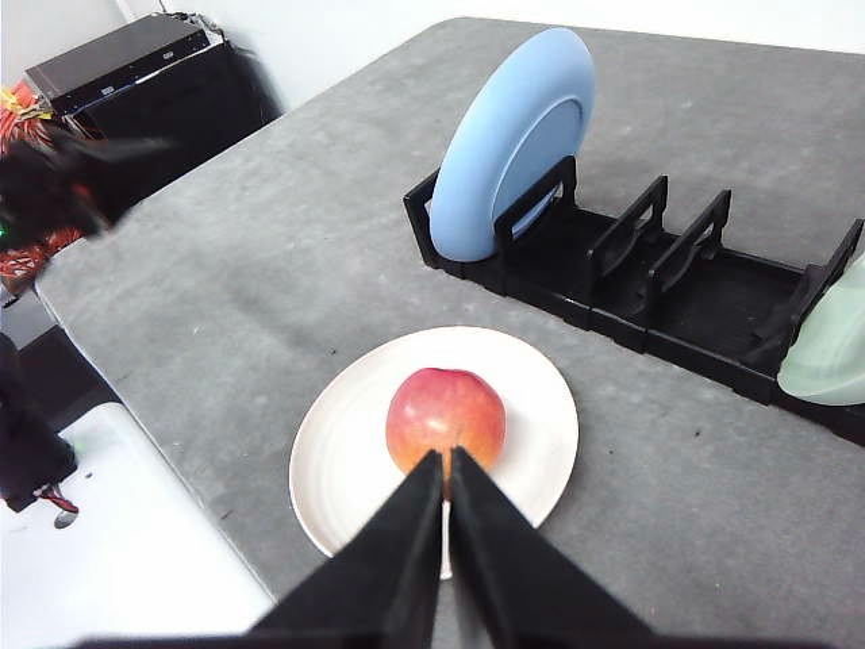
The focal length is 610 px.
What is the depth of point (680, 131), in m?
0.644
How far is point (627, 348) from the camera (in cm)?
46.1
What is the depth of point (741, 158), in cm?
58.7
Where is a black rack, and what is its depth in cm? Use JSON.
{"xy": [700, 304], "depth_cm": 46.4}
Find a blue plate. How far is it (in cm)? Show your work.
Position in the image: (523, 122)
Endpoints: (432, 237), (587, 49)
Size in the image = sqrt((587 - 432)^2 + (237 - 49)^2) = 244 px
True size: about 18.1 cm
Distance from the camera = focal length * true size / size in the image = 610 * 18.1 / 244 = 45.2 cm
